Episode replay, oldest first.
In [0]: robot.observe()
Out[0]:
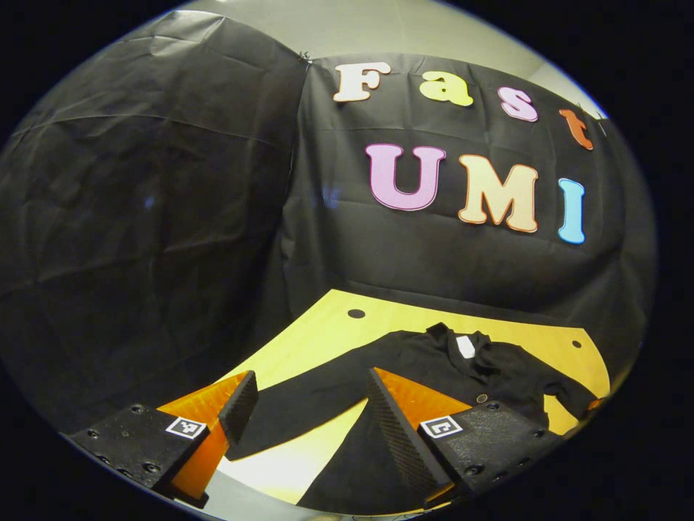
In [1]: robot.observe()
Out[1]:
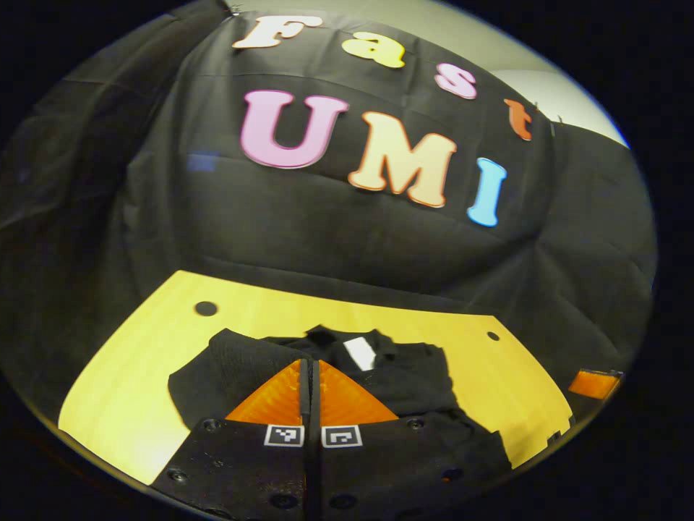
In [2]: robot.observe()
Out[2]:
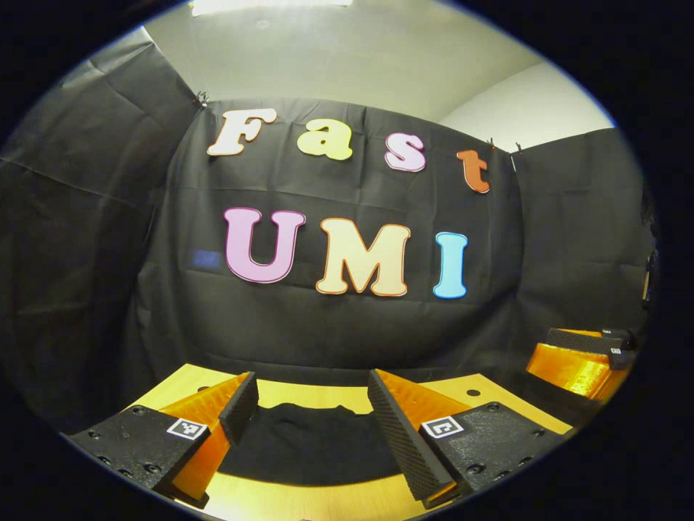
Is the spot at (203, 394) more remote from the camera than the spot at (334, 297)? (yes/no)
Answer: No.
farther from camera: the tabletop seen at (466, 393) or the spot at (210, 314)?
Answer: Farther: the spot at (210, 314)
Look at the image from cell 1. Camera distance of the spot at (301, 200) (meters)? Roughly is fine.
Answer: The depth is 0.60 m.
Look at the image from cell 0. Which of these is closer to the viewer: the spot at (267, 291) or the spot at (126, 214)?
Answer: The spot at (126, 214) is nearer.
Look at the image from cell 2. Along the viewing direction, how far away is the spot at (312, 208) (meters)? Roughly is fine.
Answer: It's 0.75 m away.
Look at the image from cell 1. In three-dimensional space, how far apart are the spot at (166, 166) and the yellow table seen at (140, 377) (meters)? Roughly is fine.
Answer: I get 0.66 m.
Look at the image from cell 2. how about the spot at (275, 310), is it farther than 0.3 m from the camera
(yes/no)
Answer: Yes.
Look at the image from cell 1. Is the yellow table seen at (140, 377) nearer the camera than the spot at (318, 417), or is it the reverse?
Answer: the spot at (318, 417)
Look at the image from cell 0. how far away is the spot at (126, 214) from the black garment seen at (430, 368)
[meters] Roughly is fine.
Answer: approx 0.75 m
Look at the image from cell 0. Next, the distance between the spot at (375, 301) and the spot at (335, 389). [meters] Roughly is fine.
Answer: 0.39 m or so.
